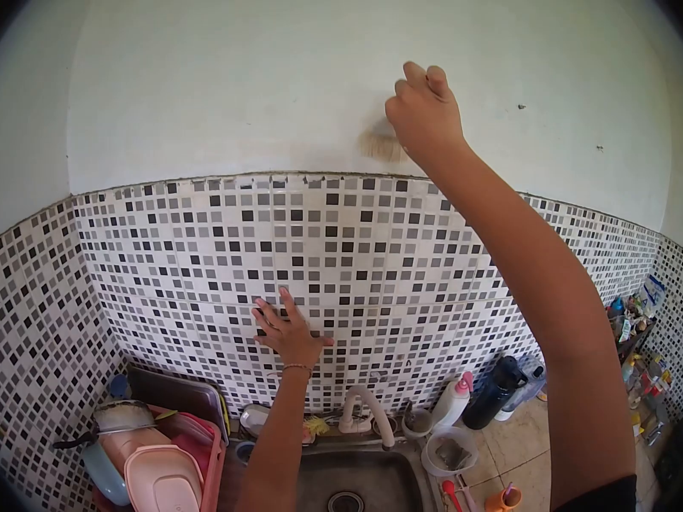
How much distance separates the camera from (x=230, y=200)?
405 millimetres

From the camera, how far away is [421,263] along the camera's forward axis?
1.573 ft

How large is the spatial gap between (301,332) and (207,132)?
0.408 metres

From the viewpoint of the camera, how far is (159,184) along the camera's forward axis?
379 mm

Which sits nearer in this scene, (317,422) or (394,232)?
(394,232)

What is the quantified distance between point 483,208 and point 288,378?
0.383 m

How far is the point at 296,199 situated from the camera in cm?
41.4

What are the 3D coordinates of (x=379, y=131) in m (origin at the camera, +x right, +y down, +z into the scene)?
(0.058, -0.192, 0.370)

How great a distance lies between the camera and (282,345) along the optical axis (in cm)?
48.3

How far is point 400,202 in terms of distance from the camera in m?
0.430

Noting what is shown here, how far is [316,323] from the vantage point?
522 millimetres

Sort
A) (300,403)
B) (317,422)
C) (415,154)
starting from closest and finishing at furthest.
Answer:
1. (415,154)
2. (300,403)
3. (317,422)

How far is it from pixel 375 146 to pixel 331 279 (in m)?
0.247

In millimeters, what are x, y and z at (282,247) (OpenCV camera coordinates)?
(-102, -14, 446)

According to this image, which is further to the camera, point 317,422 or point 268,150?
point 317,422

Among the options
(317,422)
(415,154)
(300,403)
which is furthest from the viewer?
(317,422)

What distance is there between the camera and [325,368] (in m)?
0.587

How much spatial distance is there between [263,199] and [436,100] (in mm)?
299

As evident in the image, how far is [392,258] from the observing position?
472 mm

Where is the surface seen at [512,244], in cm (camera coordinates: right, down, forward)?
(14.6, -1.0, 19.0)

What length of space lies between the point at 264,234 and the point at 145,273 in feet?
0.990

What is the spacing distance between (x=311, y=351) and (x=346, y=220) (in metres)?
0.253

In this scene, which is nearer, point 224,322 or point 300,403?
point 300,403
